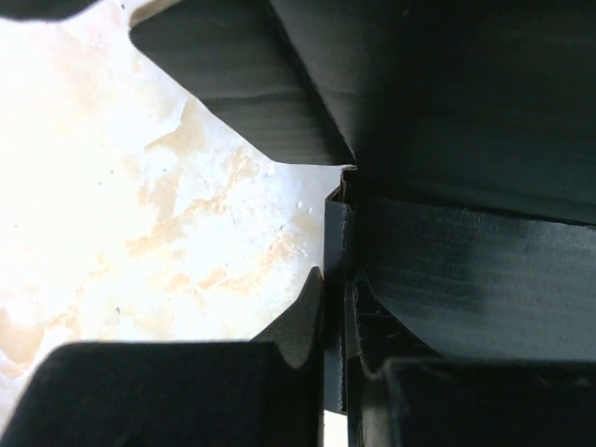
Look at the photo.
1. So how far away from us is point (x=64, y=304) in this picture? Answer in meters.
0.200 meters
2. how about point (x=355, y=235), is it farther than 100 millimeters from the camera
yes
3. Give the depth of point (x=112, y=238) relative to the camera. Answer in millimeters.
179 millimeters
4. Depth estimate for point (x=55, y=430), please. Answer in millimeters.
31 millimeters
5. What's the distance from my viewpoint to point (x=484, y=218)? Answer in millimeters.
132 millimeters
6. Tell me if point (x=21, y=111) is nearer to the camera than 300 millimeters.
yes
